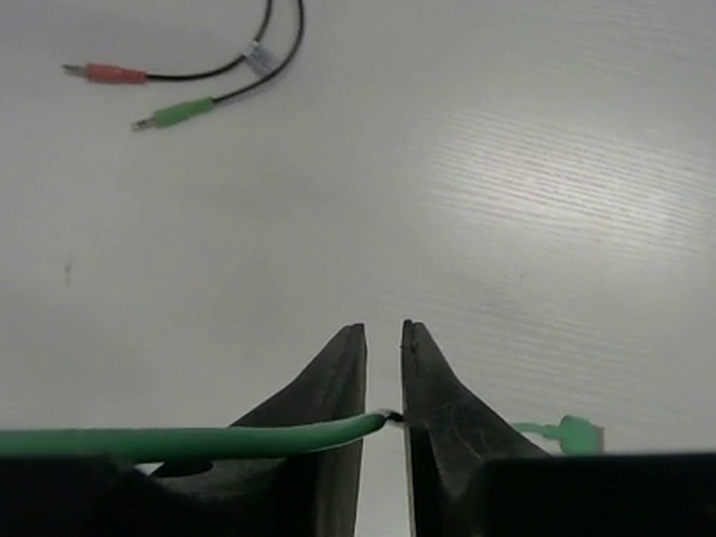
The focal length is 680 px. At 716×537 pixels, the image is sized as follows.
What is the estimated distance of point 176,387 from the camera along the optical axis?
369 mm

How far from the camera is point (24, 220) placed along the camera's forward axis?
15.22 inches

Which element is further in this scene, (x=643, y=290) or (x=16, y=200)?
(x=16, y=200)

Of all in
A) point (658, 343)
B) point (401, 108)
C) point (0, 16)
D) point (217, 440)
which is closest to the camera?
point (217, 440)

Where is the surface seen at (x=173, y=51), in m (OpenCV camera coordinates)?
(-0.105, -0.124, 0.389)

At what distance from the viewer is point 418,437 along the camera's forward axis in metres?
0.087

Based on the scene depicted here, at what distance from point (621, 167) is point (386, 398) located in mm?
178

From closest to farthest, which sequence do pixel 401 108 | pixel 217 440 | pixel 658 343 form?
1. pixel 217 440
2. pixel 658 343
3. pixel 401 108

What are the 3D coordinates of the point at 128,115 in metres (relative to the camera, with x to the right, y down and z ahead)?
(-0.129, -0.087, 0.387)

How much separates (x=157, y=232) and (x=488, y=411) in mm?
314

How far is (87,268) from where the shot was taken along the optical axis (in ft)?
1.249

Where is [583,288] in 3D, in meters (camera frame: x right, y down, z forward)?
(0.121, 0.011, 0.353)

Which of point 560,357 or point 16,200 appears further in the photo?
point 16,200

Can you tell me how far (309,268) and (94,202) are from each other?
0.127 m

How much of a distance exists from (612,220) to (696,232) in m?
0.045

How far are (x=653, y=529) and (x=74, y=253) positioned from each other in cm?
39.1

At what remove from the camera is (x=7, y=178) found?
1.280ft

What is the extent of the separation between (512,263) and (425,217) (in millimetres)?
53

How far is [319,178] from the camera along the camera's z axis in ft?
1.224

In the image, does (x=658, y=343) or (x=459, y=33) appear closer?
(x=658, y=343)

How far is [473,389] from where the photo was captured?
35.3 cm

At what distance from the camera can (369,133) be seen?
0.373 metres

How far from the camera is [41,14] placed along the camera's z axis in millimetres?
398
